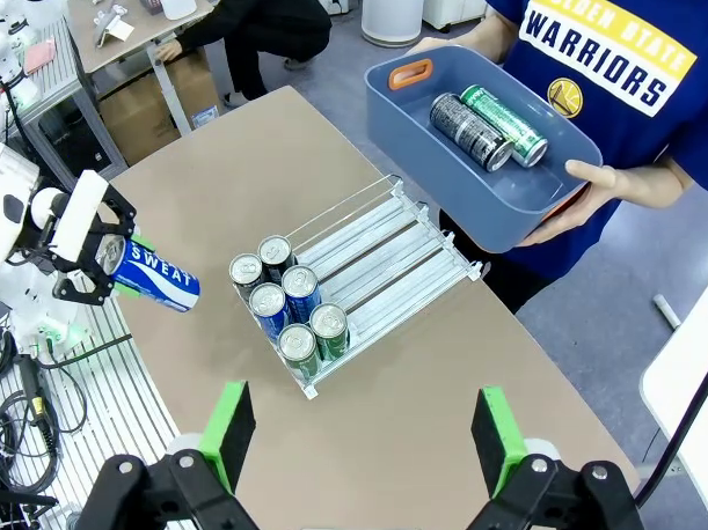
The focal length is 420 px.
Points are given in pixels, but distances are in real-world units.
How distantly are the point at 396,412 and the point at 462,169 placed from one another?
399mm

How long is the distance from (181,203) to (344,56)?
6.481 feet

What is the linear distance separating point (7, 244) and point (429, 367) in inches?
24.23

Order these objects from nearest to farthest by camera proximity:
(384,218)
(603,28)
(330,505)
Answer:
(603,28), (330,505), (384,218)

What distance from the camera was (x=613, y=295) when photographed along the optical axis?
5.671 feet

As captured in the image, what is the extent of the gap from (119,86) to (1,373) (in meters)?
1.574

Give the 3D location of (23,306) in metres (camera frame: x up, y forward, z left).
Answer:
(-0.082, 0.692, 0.710)

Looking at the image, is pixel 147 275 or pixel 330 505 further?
pixel 330 505

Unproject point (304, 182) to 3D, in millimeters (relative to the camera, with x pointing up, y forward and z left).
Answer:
(173, 853, 104)

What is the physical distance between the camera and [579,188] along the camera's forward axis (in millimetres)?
463

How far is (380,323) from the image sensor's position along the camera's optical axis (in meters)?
0.705

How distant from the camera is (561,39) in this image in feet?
1.587

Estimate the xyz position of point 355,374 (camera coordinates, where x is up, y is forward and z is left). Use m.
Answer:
(-0.180, 0.670, -0.002)

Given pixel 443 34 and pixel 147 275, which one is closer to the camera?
pixel 147 275

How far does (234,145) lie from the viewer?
2.972 feet

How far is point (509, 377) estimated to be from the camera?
663 mm

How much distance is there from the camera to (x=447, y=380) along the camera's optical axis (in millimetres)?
663

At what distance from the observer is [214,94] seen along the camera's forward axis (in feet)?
6.361

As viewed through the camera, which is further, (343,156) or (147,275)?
(343,156)

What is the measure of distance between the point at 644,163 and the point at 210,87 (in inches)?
76.73

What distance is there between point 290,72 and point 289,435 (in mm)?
2248

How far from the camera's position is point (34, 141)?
1.361 meters

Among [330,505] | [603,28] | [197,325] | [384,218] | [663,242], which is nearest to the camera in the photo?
[603,28]
